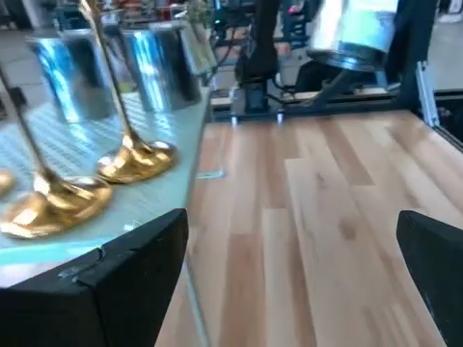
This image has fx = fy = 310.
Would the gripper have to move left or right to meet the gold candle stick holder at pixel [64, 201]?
The gold candle stick holder at pixel [64, 201]? left.
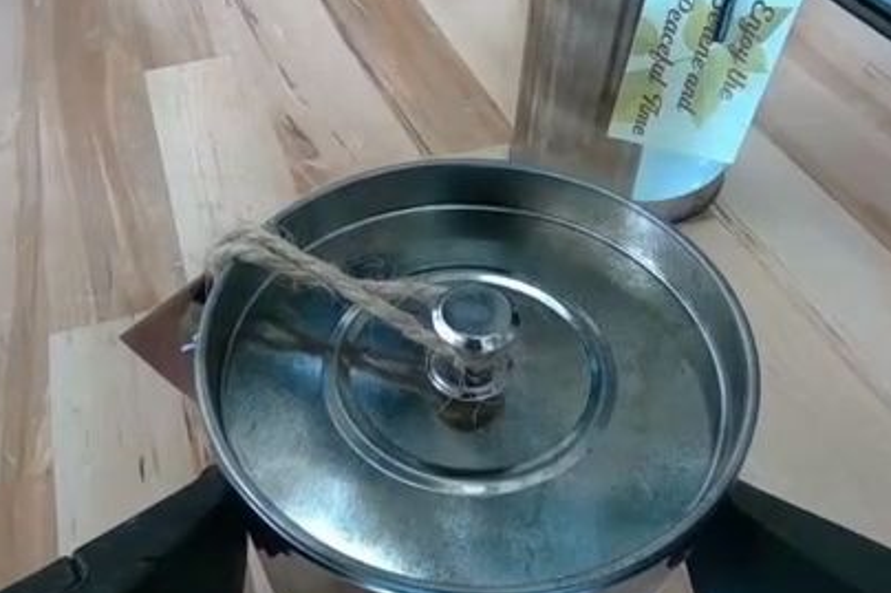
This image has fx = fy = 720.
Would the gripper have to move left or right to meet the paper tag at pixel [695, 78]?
The paper tag at pixel [695, 78]? right.
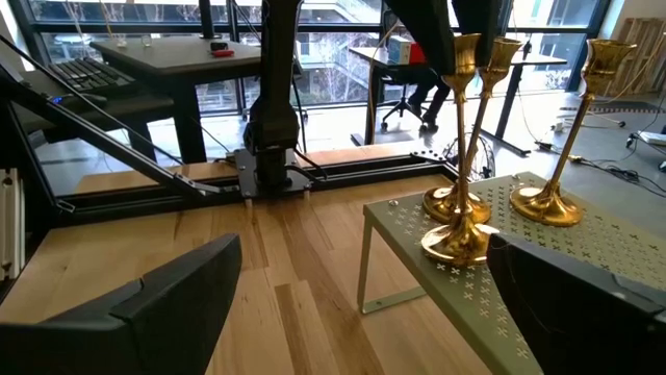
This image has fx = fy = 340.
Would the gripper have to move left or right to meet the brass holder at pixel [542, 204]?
The brass holder at pixel [542, 204]? right.
